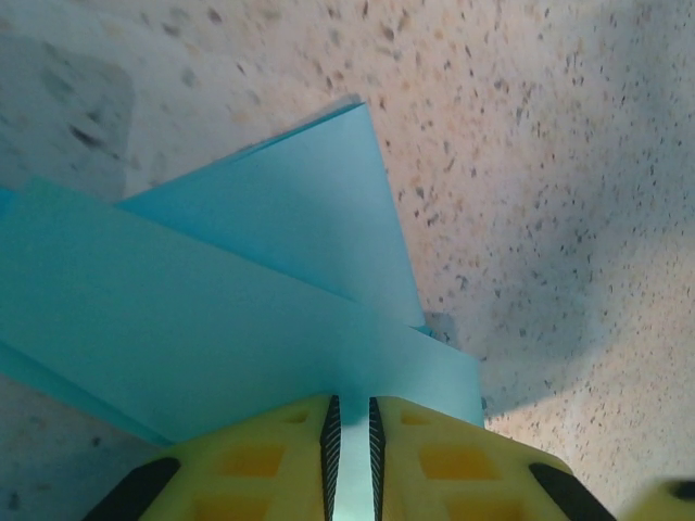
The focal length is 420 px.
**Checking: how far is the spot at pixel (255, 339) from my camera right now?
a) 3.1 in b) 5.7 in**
a)

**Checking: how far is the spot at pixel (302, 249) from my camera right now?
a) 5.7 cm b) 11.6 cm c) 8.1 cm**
c)

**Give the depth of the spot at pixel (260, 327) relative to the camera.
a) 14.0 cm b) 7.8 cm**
b)

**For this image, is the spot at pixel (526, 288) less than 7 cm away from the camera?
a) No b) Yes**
a)

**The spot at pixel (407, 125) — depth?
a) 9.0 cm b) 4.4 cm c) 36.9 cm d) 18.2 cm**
a)

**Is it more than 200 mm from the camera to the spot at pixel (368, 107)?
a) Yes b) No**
b)

